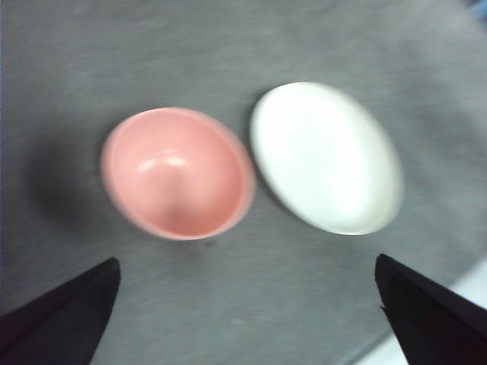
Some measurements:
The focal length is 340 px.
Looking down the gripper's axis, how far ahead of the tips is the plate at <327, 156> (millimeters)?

Estimated 313 mm.

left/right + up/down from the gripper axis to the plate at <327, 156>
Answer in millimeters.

It's 97 mm right and 49 mm down in the gripper's frame.

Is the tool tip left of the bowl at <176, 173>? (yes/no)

no

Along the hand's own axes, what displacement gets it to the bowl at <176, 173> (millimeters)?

Using the gripper's own axes, the move from the fingertips to the bowl at <176, 173> is 71 mm left, 38 mm down and 212 mm forward.

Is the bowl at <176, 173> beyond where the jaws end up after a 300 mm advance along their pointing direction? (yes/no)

no

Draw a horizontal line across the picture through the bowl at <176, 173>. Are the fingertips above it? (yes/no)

No.

